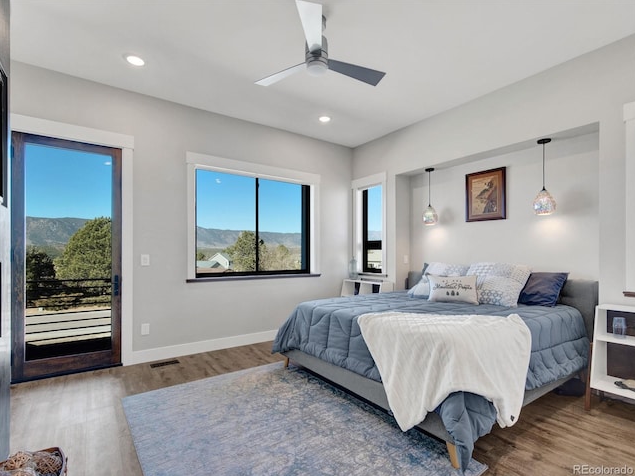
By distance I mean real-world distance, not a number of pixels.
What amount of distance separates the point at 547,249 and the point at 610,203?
0.82 m

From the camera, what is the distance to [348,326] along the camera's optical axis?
2.68 metres

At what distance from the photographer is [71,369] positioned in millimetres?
3315

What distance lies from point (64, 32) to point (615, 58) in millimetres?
4454

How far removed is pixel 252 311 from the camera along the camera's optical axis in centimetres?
444

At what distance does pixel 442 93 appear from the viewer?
3627mm

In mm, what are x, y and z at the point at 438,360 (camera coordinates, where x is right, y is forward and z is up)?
(696, 1930, -704)

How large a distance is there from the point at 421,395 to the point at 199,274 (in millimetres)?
3178

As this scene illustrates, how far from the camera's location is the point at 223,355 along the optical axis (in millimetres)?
3879

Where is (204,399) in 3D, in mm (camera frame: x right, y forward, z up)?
(-908, 2703, -1298)

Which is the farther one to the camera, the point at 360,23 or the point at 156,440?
the point at 360,23

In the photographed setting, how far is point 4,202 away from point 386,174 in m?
4.17

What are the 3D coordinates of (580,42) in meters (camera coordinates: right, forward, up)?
(2.15, 2.74, 1.60)

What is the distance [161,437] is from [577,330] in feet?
11.0

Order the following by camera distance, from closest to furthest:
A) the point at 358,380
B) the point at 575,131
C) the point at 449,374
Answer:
1. the point at 449,374
2. the point at 358,380
3. the point at 575,131

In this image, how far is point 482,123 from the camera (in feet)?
12.1

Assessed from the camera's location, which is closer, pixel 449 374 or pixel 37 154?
pixel 449 374

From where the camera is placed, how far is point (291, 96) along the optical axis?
3711mm

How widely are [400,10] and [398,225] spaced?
287 centimetres

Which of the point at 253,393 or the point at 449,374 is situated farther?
the point at 253,393

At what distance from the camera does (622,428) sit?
2.28 m

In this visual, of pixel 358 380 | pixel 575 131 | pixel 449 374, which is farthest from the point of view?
pixel 575 131

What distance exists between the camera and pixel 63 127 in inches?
128
